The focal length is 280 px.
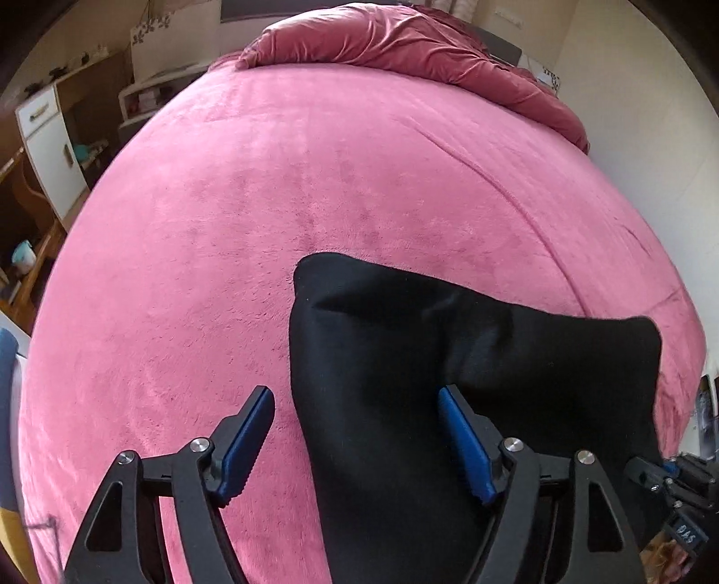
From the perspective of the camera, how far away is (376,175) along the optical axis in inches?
9.90

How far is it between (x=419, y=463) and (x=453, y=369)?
2.04 inches

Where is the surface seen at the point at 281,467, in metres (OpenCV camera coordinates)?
(-0.037, 0.080, 0.125)

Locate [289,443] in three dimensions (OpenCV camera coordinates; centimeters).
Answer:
(-3.4, 6.8, 13.2)

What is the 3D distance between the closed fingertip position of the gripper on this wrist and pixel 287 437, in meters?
0.046

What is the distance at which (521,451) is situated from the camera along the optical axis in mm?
66

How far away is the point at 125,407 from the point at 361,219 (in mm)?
222

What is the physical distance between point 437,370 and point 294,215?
15.8cm

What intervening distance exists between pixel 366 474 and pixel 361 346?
5.7 cm

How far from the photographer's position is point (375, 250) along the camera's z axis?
19.8 centimetres

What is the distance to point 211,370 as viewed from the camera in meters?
0.143

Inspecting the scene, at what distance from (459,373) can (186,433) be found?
153 mm

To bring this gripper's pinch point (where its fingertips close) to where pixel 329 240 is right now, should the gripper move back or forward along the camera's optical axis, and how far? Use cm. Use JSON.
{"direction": "forward", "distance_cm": 6.7}

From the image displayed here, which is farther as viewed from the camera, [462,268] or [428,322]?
[462,268]

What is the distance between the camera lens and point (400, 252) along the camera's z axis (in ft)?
0.660

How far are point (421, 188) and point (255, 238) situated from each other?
0.553 ft

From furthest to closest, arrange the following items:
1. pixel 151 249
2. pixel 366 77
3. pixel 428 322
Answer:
1. pixel 366 77
2. pixel 151 249
3. pixel 428 322

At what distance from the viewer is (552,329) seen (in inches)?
5.26

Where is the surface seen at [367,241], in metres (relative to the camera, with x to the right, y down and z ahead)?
(0.010, -0.054, 0.202)

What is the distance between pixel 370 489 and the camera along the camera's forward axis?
9.9 cm

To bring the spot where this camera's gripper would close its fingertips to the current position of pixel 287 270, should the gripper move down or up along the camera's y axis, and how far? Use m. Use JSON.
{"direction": "up", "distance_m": 0.064}

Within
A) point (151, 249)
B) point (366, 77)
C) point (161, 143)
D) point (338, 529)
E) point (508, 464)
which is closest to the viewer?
point (508, 464)

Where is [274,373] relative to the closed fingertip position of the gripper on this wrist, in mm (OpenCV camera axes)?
(-44, -1, 17)

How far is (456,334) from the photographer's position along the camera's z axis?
0.139 m

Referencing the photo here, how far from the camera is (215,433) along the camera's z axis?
7.8 cm

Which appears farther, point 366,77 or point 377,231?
point 366,77
